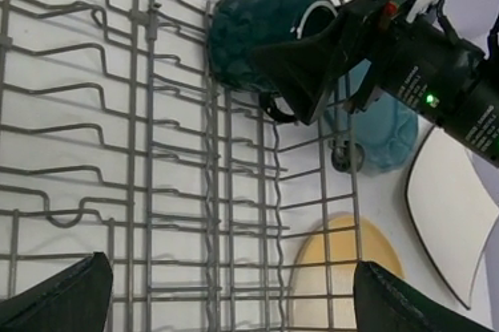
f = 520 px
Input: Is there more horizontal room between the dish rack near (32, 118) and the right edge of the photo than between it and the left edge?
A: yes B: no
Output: A
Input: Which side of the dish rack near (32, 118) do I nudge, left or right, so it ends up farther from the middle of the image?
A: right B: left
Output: A
